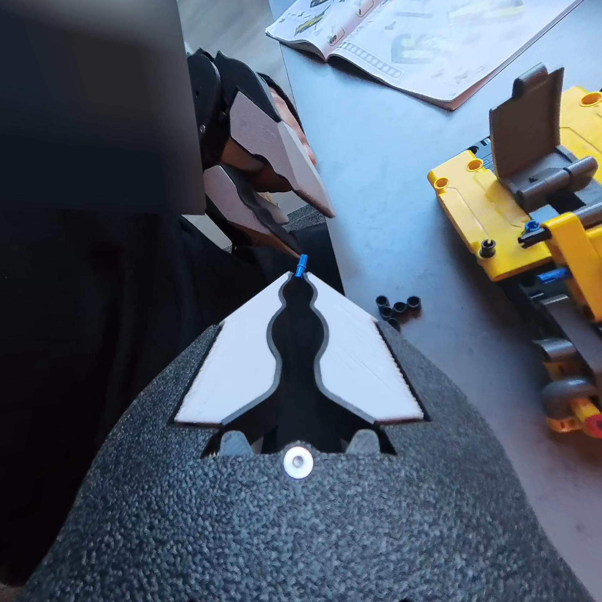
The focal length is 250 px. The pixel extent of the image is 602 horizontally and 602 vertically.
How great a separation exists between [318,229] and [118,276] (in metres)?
0.23

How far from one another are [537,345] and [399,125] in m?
0.19

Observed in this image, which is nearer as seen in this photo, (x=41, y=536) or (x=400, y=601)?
(x=400, y=601)

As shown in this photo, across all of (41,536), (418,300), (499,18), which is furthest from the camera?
(499,18)

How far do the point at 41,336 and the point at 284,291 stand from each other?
162mm

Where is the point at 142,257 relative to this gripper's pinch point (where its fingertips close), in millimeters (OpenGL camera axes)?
(-138, 24, -68)

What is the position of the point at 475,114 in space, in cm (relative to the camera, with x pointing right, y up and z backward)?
(12.2, 13.1, -17.8)

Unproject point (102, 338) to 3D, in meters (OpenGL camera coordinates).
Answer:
(-0.145, -0.027, -0.184)

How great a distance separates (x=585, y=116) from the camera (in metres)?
0.11

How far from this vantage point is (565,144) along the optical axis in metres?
0.11

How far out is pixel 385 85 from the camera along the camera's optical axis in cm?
22.9

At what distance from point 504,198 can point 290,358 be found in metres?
0.22

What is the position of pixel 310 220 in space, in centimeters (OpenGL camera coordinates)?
(3.9, 32.4, -101.8)

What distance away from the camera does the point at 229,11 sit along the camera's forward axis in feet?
8.97

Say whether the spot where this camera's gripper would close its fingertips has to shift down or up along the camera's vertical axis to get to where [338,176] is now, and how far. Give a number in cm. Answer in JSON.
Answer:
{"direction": "up", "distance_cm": 9.3}

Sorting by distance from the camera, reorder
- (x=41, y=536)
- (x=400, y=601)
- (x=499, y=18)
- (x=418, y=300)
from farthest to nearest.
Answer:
(x=499, y=18), (x=41, y=536), (x=418, y=300), (x=400, y=601)

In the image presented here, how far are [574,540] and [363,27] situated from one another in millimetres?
404

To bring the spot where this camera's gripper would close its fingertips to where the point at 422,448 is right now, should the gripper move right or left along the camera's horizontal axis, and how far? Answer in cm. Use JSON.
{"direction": "right", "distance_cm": 2.8}

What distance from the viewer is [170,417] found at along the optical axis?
0.209 ft

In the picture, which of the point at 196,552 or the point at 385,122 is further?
the point at 385,122

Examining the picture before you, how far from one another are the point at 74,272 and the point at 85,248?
1.9 cm

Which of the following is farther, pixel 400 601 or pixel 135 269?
pixel 135 269

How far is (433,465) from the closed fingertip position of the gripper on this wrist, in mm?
114

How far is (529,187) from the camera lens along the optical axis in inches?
4.22

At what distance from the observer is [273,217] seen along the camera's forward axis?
8.02 inches

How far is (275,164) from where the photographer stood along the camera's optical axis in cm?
15.6

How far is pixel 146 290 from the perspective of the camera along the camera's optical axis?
216mm
